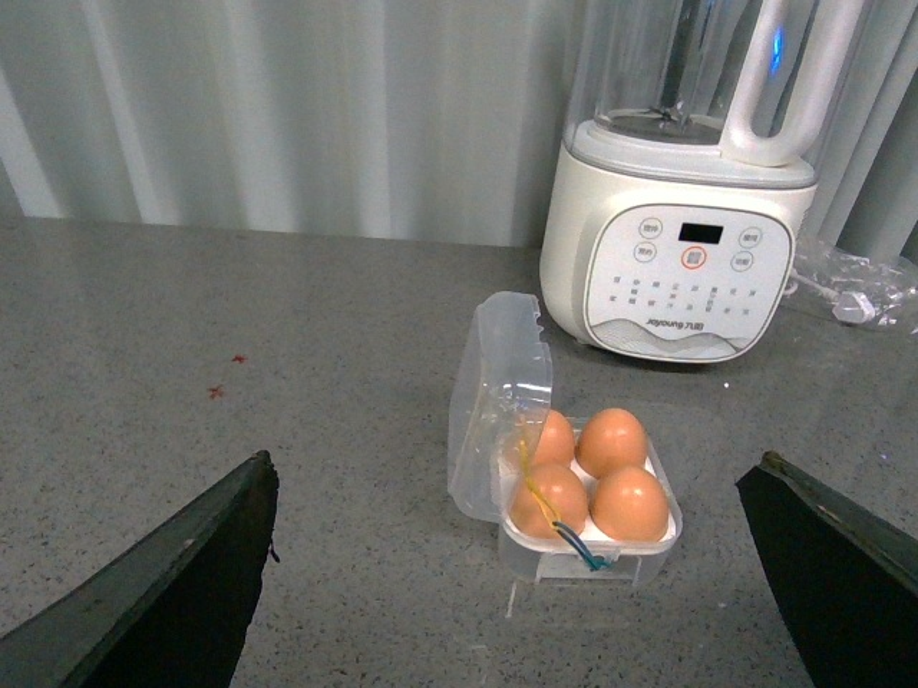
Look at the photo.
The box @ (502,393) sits 16.1 centimeters from the gripper's fingertips.
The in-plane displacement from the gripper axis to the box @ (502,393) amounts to 1.2 centimeters right and 7.8 centimeters down.
